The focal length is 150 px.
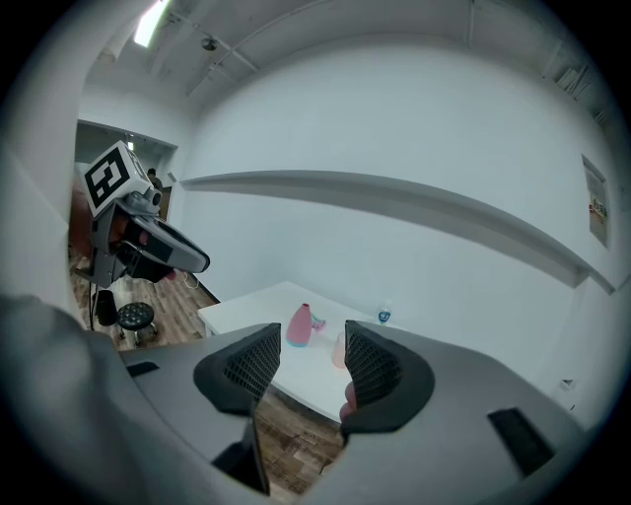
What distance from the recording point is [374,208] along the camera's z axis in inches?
31.91

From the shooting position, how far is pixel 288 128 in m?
0.898

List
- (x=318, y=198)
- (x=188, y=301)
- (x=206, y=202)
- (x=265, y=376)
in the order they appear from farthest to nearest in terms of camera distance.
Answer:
1. (x=206, y=202)
2. (x=188, y=301)
3. (x=318, y=198)
4. (x=265, y=376)

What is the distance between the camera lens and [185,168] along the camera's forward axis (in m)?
1.911

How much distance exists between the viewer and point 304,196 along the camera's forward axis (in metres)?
1.024

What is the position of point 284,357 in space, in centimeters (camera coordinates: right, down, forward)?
(-8.9, 32.9, 40.1)

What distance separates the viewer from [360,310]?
0.848 m

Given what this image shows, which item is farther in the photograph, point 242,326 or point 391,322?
point 391,322

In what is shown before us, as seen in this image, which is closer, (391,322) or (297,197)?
(391,322)

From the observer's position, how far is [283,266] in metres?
1.108

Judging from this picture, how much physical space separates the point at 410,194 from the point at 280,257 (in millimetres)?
958

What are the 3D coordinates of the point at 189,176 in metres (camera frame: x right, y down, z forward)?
(-1.895, -1.150, 1.766)

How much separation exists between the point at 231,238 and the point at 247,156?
80.5cm

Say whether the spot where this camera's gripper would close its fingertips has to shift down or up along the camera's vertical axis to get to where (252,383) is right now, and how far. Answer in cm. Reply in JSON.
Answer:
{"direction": "down", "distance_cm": 2.8}

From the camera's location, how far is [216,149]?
139.0 centimetres

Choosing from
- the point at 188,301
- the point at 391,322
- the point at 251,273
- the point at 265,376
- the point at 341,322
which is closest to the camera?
the point at 265,376

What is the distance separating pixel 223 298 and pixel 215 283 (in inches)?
8.91

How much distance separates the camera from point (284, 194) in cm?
110.3

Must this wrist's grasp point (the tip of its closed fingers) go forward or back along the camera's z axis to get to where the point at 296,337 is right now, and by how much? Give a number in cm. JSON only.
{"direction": "forward", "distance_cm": 34.8}

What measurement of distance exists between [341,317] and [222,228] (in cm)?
151.7

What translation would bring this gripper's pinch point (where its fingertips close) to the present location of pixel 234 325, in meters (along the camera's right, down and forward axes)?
(-0.276, 0.216, 0.360)

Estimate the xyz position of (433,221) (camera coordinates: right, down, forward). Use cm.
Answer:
(63.8, -15.7, 66.5)

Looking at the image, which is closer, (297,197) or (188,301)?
(297,197)

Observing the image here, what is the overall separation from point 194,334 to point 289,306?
113.1 centimetres

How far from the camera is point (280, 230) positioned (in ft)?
3.669

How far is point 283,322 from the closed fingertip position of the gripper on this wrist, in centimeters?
54.2

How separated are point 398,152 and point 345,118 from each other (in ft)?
1.296
